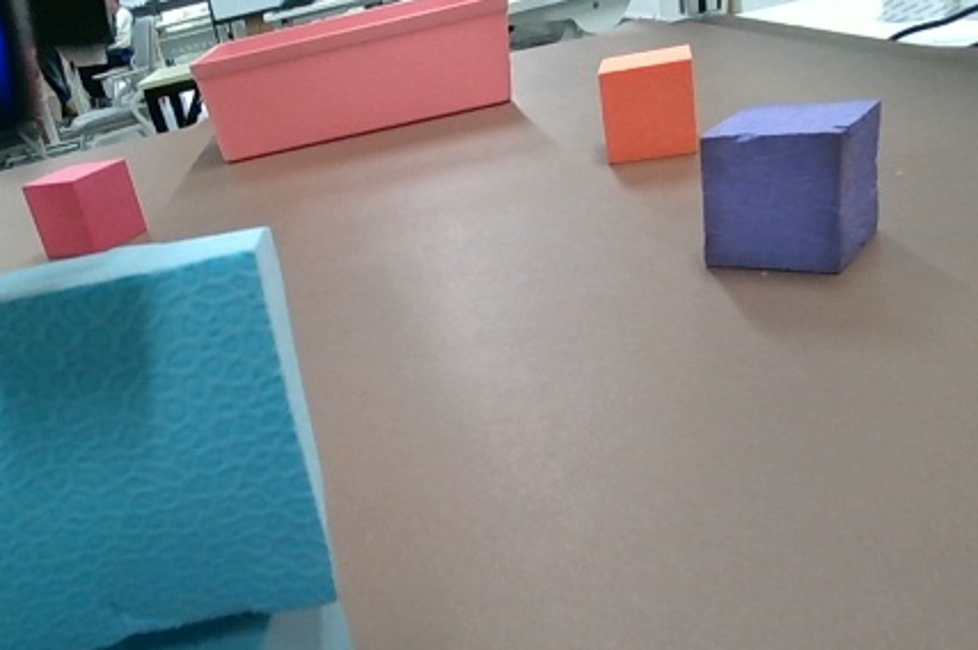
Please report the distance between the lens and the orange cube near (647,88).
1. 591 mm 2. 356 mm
1
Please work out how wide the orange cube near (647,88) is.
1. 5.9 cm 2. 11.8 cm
1
